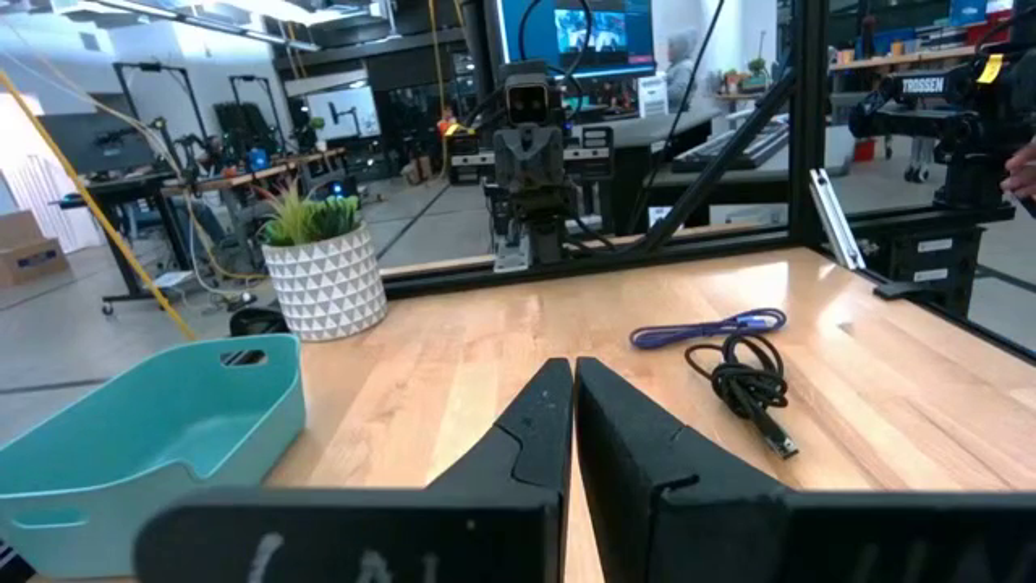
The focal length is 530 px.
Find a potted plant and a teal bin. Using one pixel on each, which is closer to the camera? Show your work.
Potted plant: at (318, 248), depth ≈ 61.5 cm
Teal bin: at (191, 421), depth ≈ 47.2 cm
Comparison: 47.2 < 61.5
Closer to the camera: teal bin
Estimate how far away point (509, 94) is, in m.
0.563
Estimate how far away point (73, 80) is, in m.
4.405
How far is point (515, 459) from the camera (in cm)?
6.4
